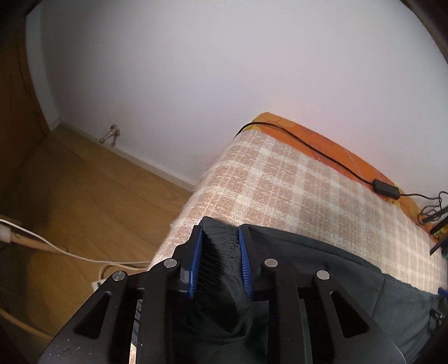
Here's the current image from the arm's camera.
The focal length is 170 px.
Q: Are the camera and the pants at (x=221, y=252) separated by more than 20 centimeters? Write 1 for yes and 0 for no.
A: 0
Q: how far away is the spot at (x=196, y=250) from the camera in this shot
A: About 8.8 centimeters.
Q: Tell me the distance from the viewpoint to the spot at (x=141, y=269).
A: About 37.4 centimeters.
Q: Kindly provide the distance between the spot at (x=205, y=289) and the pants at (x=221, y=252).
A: About 2.7 centimeters.
